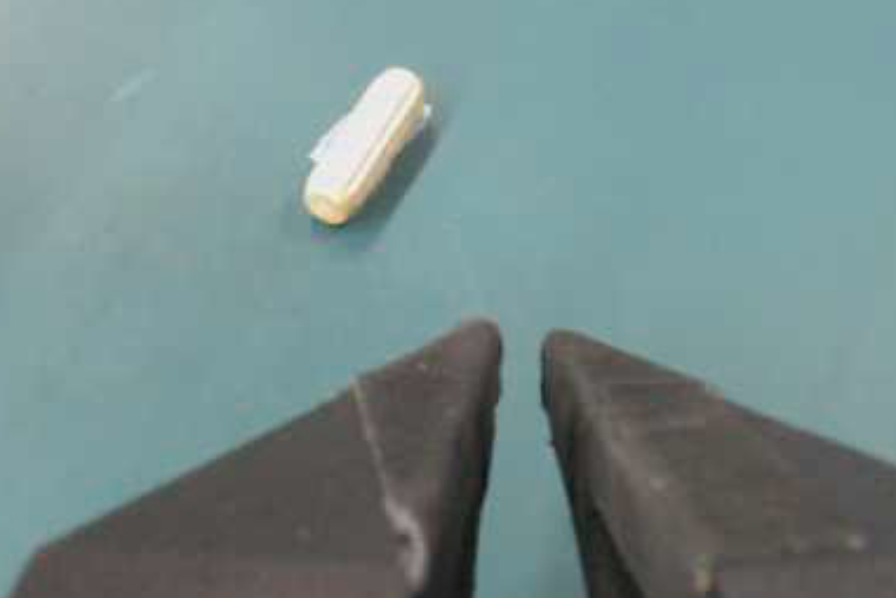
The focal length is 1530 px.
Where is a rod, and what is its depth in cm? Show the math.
Location: (365, 149)
Edge pixels: (336, 121), (392, 169)
Apparent size = √((392 − 336)² + (169 − 121)²) = 74 px
Real size ≈ 1.1 cm
Distance = focal length × real size / apparent size = 1530 × 1.1 / 74 = 22.7 cm
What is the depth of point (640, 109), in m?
0.225
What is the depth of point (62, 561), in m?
0.084
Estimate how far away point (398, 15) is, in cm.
22.6
